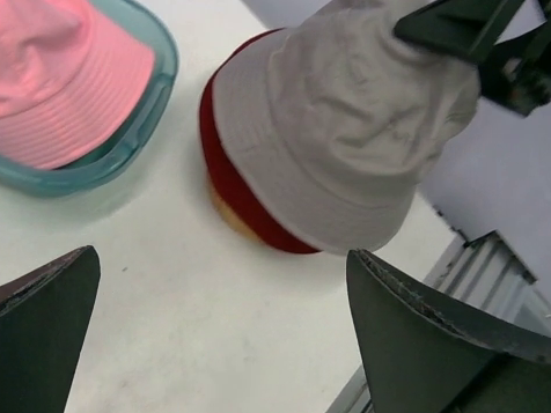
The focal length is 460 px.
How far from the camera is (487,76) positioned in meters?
0.390

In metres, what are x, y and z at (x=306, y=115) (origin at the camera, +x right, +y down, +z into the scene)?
(0.023, -0.072, 0.360)

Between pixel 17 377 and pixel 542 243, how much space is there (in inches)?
28.55

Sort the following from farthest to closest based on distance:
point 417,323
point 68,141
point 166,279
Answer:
1. point 166,279
2. point 68,141
3. point 417,323

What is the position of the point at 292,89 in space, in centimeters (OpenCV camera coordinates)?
(1.3, -9.4, 36.7)

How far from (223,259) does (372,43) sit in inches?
10.27

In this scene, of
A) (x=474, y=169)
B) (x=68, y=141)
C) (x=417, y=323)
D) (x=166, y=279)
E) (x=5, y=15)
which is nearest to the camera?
(x=417, y=323)

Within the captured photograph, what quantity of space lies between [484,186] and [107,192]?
0.528 m

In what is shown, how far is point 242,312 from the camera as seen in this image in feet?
1.533

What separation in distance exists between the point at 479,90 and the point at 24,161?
15.07 inches

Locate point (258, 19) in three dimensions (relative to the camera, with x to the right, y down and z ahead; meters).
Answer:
(-0.027, -0.290, 0.701)

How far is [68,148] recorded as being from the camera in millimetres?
393

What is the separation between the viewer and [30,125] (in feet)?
1.210

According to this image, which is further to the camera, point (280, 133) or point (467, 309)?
point (280, 133)

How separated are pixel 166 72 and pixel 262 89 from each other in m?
0.130

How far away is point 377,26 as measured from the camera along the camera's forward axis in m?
0.341

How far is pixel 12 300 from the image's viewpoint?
9.3 centimetres

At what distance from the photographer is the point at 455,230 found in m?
0.719

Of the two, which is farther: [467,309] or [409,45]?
[409,45]

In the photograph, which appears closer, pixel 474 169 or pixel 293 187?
pixel 293 187

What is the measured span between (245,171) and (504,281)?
47.8 cm

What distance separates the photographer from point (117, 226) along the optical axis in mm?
445

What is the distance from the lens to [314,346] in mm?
489
